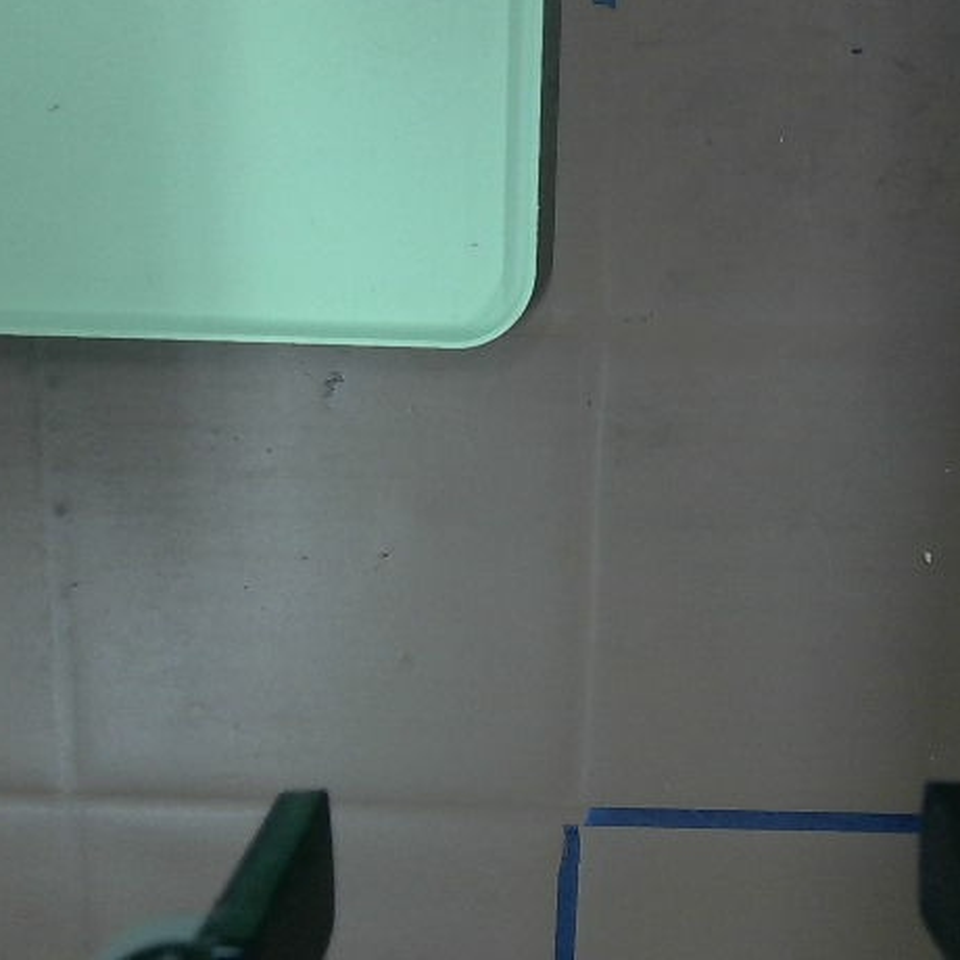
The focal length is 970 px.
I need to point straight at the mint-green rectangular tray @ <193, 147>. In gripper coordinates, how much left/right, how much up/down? The in-plane displacement from the gripper axis to the mint-green rectangular tray @ <193, 147> amounts to 16.5 centimetres to the left and 16.2 centimetres up.
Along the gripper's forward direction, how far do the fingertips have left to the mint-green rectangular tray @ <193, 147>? In the pointing direction, the distance still to close between the jaws and the mint-green rectangular tray @ <193, 147> is 27.4 centimetres.
